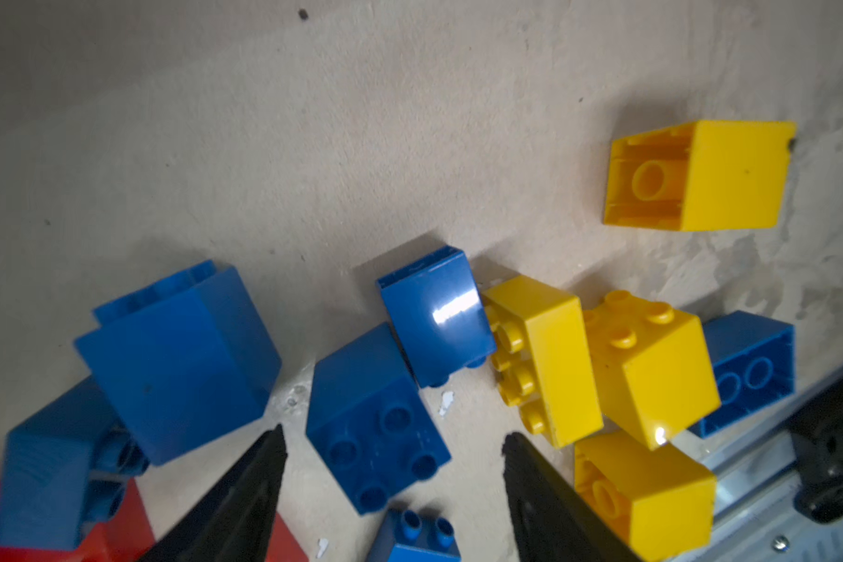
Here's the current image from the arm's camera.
Query: What distance is the blue square lego at 374,418 from the camera at (cm)? A rough figure will do.
Result: 9
